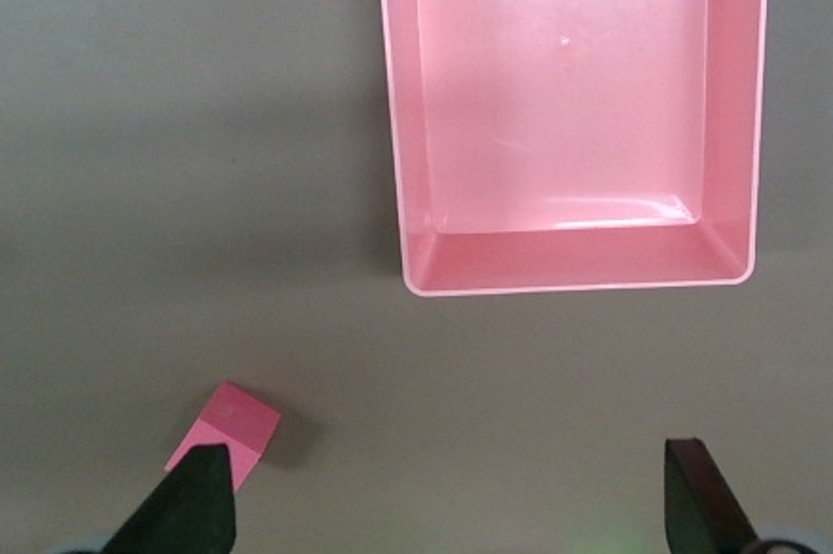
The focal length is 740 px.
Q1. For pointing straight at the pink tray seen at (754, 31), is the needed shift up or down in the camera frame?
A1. Up.

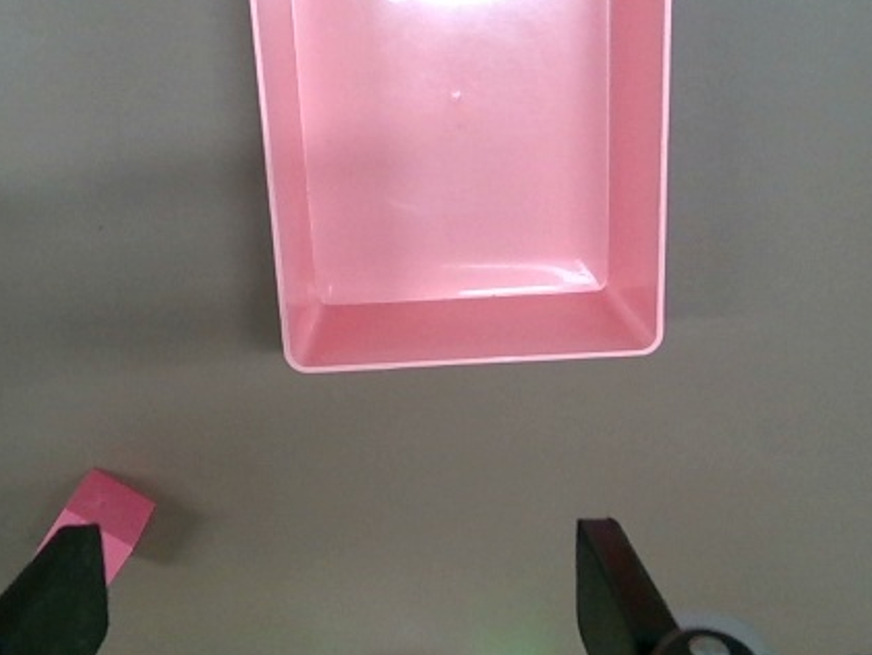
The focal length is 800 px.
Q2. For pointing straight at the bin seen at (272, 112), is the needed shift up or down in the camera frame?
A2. Up.

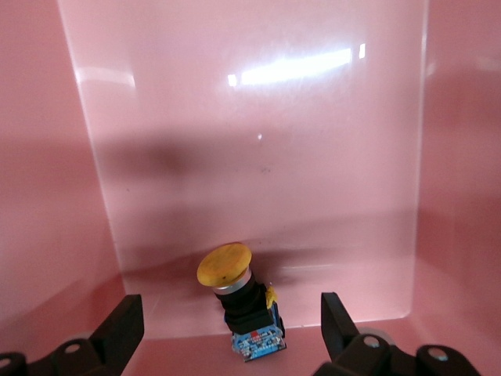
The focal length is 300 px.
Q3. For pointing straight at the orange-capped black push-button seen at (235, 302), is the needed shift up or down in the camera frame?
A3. Down.

